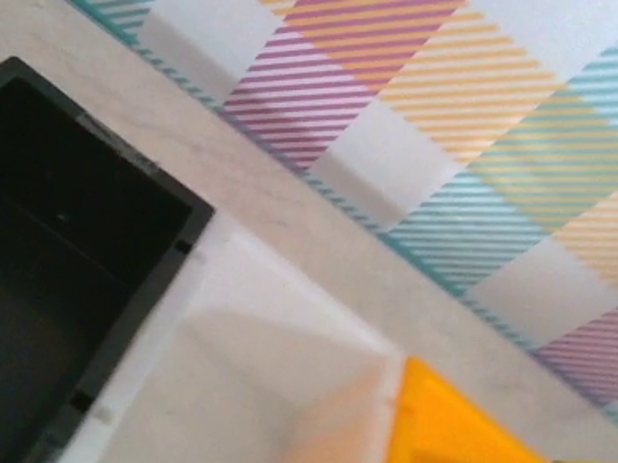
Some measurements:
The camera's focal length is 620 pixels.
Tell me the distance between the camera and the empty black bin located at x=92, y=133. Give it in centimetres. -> around 28.1 centimetres
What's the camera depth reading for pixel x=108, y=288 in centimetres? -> around 32.6 centimetres
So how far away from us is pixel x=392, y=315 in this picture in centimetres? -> around 46.8 centimetres
